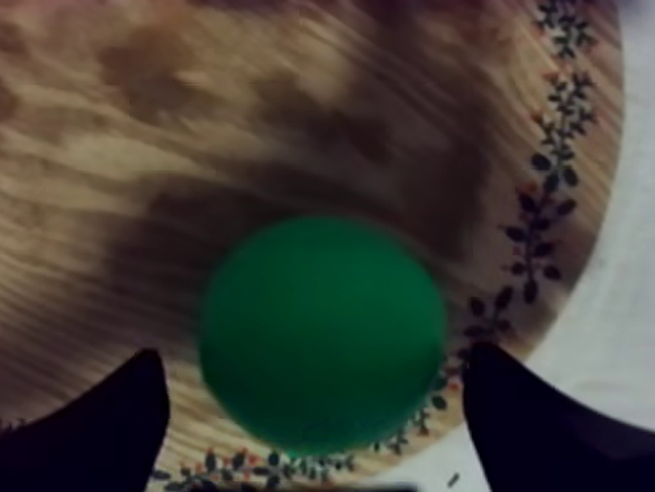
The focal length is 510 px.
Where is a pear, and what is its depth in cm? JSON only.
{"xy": [322, 334], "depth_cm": 11.0}
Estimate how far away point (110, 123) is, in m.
0.137
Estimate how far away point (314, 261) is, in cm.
11.3
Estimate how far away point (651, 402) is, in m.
0.199
